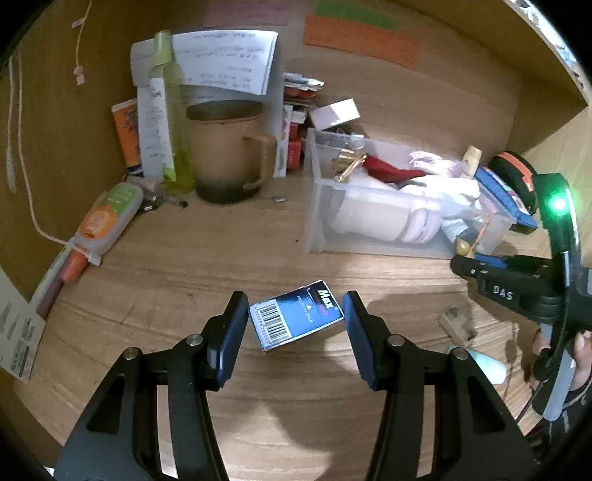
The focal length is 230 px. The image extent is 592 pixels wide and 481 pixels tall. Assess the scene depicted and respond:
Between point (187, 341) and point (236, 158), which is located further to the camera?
point (236, 158)

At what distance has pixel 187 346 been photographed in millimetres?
67

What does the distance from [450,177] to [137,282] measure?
1.139ft

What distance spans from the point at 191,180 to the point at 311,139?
163mm

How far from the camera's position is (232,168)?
0.228 meters

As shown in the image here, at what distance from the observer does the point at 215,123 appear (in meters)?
0.190

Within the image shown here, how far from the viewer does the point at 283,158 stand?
1.011 feet

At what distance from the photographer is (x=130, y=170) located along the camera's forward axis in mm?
262

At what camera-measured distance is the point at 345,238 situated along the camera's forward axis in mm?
204

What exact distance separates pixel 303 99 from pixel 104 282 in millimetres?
311

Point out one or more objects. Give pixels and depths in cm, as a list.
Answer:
- rectangular cardboard box (296,318): 11.2 cm

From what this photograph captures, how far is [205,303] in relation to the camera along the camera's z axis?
16.2 cm

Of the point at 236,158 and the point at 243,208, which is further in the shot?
the point at 243,208

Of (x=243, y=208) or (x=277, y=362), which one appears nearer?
(x=277, y=362)

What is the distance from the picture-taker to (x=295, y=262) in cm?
20.4

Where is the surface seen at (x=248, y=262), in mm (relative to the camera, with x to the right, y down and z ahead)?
(-43, 20, 199)

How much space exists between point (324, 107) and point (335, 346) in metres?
0.307

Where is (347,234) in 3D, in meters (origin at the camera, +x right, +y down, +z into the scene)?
(0.045, -0.004, 0.199)
